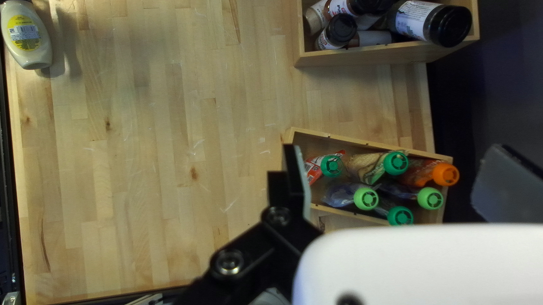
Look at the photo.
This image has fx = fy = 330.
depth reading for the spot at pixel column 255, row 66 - 60.1 centimeters.
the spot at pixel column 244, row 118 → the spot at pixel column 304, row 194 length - 48.3 centimeters.
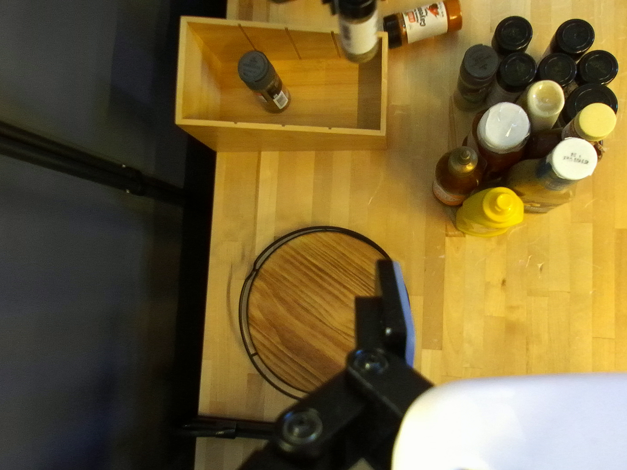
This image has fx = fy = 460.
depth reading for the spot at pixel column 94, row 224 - 70.3 centimeters.
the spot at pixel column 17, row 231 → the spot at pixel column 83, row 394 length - 25.5 centimeters.
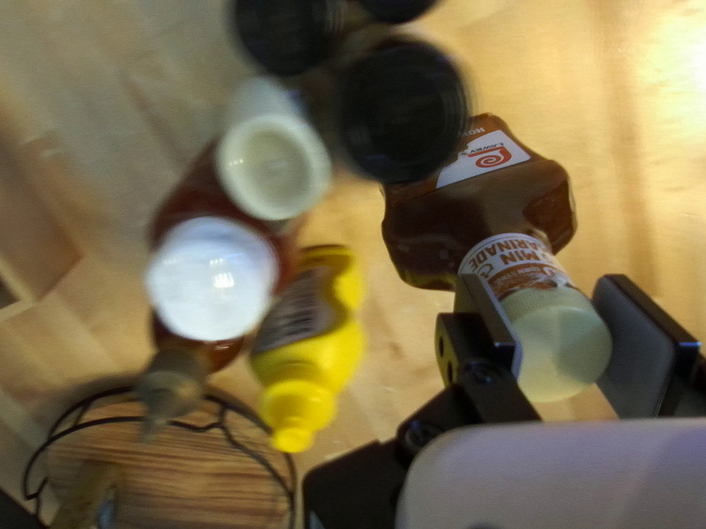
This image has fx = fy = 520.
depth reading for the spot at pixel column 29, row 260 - 32.7 centimeters.
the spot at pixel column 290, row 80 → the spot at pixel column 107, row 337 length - 30.0 centimeters.
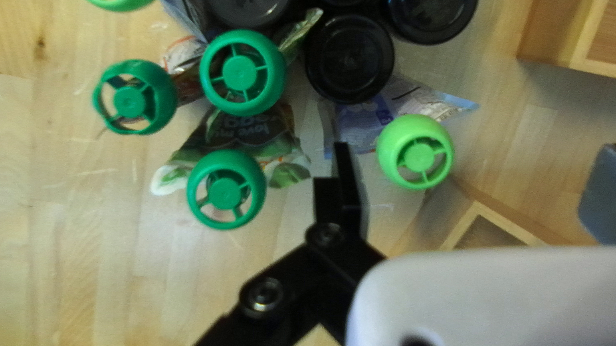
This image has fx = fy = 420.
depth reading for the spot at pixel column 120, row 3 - 14.8 centimeters.
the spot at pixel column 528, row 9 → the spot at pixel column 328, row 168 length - 18.8 centimeters.
